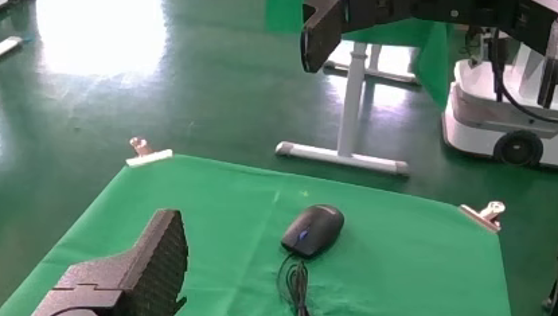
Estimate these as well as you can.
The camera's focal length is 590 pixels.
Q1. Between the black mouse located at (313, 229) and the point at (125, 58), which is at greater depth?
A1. point at (125, 58)

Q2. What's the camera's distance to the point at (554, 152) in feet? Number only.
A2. 7.0

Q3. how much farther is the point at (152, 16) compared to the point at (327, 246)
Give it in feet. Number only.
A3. 8.3

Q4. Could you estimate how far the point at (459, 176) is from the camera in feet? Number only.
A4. 7.0

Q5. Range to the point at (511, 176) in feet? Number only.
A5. 7.1

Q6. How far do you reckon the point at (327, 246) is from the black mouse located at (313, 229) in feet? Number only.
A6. 0.1

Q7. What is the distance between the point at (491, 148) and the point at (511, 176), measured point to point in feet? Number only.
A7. 0.4

